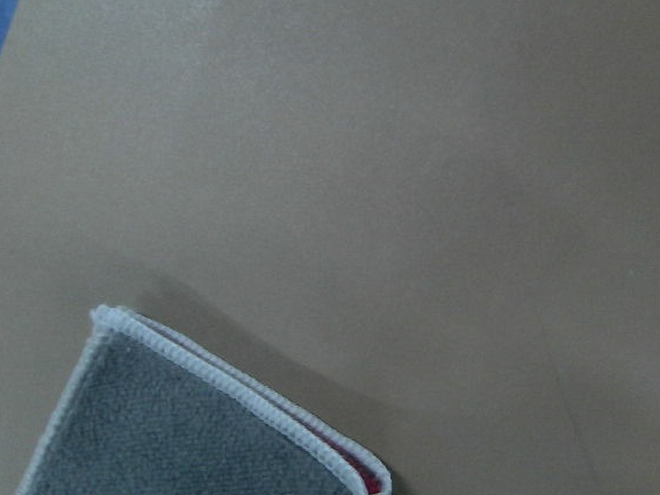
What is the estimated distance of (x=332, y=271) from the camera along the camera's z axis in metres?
0.166

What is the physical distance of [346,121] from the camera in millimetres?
163

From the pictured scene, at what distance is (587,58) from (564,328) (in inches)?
2.99

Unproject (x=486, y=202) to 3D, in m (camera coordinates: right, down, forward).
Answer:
(0.045, -0.013, 0.157)

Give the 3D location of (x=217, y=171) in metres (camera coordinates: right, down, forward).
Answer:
(-0.036, -0.024, 0.172)

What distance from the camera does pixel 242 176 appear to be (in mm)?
170

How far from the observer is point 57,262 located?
0.184 metres

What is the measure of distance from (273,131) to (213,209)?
0.104 feet

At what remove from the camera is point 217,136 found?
17.1 centimetres

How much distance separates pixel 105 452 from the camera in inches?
6.98

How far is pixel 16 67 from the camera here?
7.25 inches

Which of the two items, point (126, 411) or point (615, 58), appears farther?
point (126, 411)

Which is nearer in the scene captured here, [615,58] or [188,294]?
[615,58]

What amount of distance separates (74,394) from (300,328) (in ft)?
0.266

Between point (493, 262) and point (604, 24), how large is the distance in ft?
0.237

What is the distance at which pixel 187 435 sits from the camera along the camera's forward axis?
0.172 m

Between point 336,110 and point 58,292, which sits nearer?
point 336,110

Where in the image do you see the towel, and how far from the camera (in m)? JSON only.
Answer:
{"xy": [170, 447], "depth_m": 0.173}
